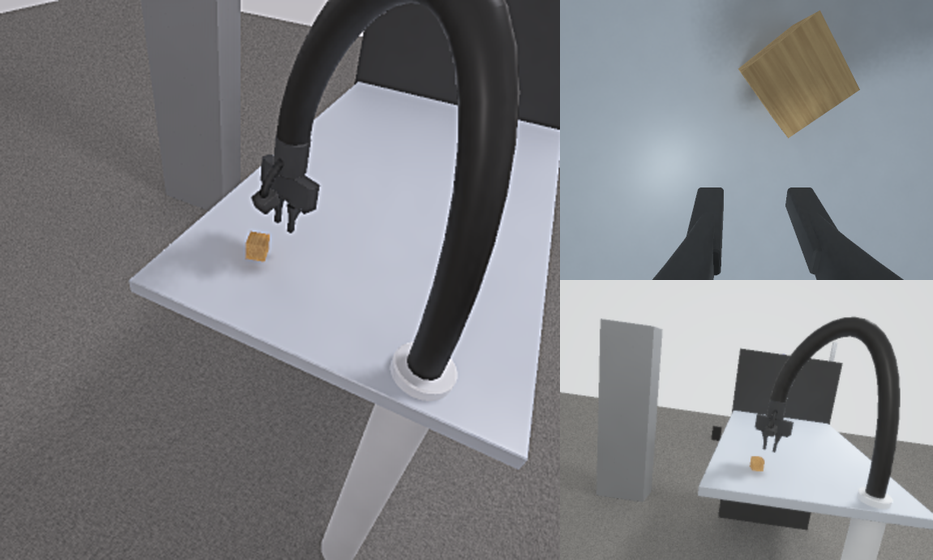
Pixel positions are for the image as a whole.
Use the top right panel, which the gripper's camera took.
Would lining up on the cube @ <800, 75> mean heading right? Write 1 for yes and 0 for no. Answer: 1
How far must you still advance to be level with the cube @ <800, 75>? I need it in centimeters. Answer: Approx. 2.1 cm.
